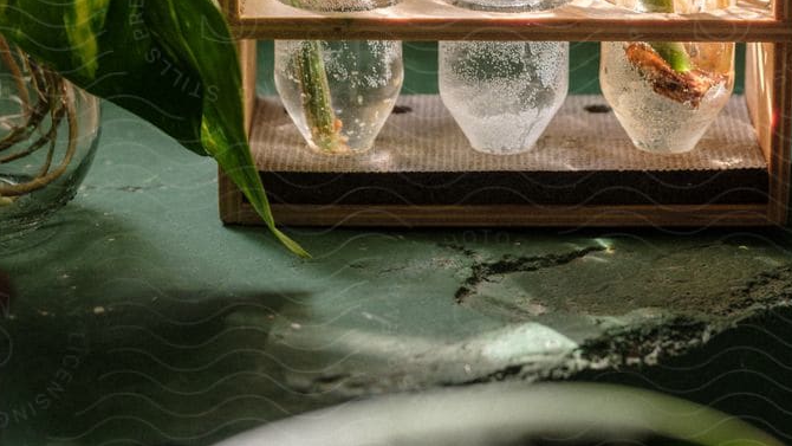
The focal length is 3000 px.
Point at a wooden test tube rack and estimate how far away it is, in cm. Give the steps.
Pixel: (573, 137)
Endpoints: (246, 108), (790, 116)
Size in the image = sqrt((790 - 246)^2 + (116 - 108)^2) = 544 px
Actual size ≈ 13.2 cm
Distance from the camera = focal length * actual size / size in the image = 3000 * 13.2 / 544 = 72.8 cm
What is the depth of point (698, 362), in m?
0.684
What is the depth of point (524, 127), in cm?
73.0
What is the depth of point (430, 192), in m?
0.730
